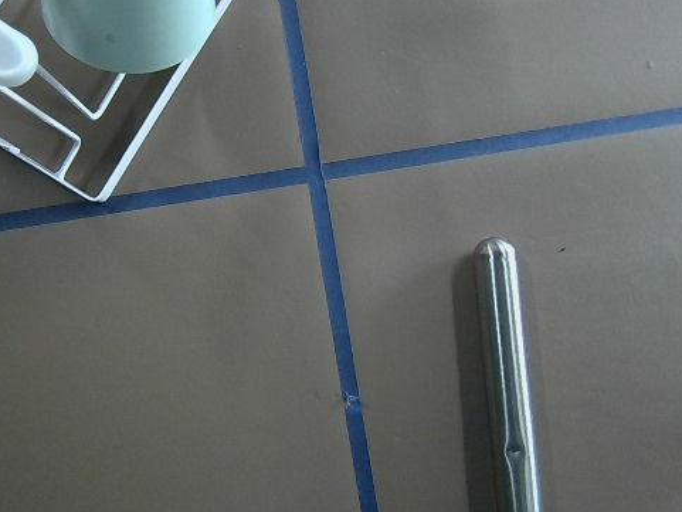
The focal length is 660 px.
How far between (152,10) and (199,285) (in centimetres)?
16.4

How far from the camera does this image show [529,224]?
390 mm

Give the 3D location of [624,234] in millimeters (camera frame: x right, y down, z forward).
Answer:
(166, -13, 395)

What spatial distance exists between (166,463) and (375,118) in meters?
0.23

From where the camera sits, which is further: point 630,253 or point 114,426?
point 630,253

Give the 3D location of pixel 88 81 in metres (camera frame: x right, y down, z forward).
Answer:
(-0.142, -0.099, 0.364)

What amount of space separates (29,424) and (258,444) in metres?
0.13

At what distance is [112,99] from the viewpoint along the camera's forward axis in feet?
1.20

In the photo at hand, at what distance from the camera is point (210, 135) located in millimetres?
372

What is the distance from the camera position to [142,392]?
0.37 meters

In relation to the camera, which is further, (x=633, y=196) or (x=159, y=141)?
(x=633, y=196)

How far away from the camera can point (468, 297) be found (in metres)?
0.39

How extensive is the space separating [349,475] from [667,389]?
0.19 metres

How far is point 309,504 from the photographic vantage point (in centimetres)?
38.0

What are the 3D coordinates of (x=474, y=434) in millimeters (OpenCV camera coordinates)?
(77, 103, 388)

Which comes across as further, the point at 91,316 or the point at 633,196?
the point at 633,196

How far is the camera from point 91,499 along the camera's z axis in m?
0.37

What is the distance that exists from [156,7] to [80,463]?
0.834ft

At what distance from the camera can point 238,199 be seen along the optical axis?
1.228ft

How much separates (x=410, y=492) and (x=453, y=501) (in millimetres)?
25

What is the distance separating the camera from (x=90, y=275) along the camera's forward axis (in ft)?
1.20
